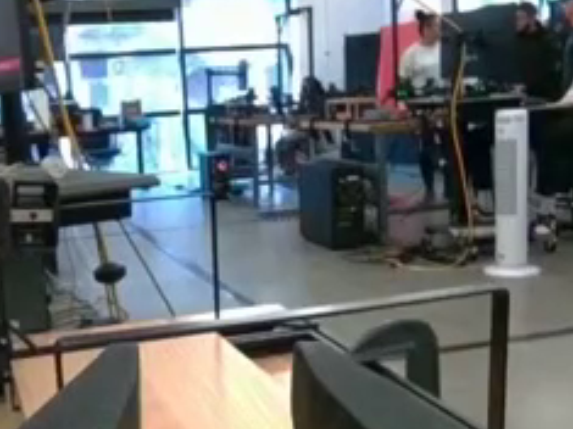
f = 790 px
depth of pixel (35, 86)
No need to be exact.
4 feet
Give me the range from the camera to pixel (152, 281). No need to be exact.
12 feet
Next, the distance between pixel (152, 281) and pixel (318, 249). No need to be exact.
5 feet
